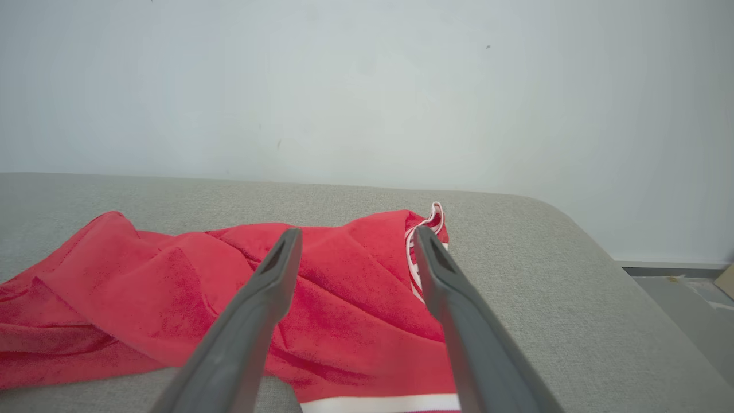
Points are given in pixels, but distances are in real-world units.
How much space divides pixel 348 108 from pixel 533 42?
1.131ft

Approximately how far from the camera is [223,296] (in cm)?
18.9

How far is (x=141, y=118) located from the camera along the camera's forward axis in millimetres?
539

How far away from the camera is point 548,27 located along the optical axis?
46.7 centimetres

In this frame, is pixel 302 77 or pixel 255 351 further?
pixel 302 77

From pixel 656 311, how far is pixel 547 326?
5.79 inches

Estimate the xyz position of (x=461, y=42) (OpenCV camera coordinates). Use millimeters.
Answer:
(163, -321, 481)

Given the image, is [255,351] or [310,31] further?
[310,31]

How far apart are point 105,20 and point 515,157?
2.620 ft

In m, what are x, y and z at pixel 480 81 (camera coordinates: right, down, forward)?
(0.208, -0.272, 0.515)

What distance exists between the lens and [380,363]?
0.580 ft

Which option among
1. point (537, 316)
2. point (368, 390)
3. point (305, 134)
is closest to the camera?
point (368, 390)

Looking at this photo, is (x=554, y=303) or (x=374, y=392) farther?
(x=554, y=303)

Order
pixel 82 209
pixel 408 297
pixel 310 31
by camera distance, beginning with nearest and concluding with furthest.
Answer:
pixel 408 297, pixel 82 209, pixel 310 31

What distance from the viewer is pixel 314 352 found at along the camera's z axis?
0.18 m

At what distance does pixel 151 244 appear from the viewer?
23.1 centimetres

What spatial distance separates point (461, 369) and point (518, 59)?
1.956ft

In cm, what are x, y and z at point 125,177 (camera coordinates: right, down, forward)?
(-36.6, -7.7, 41.6)

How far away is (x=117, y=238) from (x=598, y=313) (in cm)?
44.0

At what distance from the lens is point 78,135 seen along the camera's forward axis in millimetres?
552

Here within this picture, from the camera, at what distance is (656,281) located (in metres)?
0.87

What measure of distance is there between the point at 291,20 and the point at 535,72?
44.1 cm

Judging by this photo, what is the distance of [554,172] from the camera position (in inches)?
24.29
